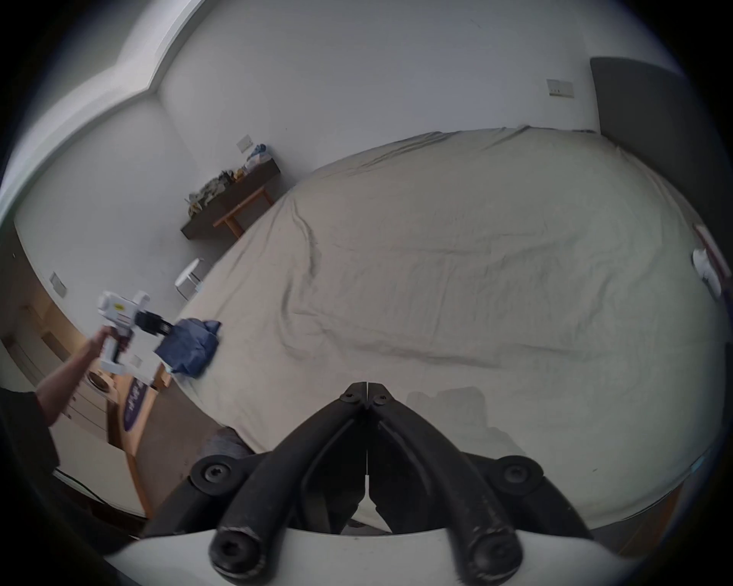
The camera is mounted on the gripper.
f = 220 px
Operator: Need depth of the surface at x=401, y=327 from the camera. Reply in plain English.
Robot: The camera is separated from the surface at x=401, y=327 by 11 inches.
Operator: Camera distance of the surface at x=212, y=298? Reply in plain English.
Robot: In this image, the depth of the surface at x=212, y=298 is roughly 24 inches.
Operator: Between the surface at x=252, y=207 and the surface at x=372, y=286, which is at greater depth? Reply in plain English.
Robot: Of the pair the surface at x=252, y=207 and the surface at x=372, y=286, the one farther out is the surface at x=252, y=207.
Operator: What is the depth value of the surface at x=317, y=392? Reply in plain English.
Robot: The depth at the surface at x=317, y=392 is 10 inches.
Operator: Roughly how much farther back than the surface at x=233, y=348 is the surface at x=270, y=192? Reply in plain English.
Robot: The surface at x=270, y=192 is farther from the camera than the surface at x=233, y=348 by 50 inches.
Operator: dist the surface at x=212, y=298 to the surface at x=252, y=207? Reply in plain English.
Robot: The straight-line distance between the surface at x=212, y=298 and the surface at x=252, y=207 is 42 inches.
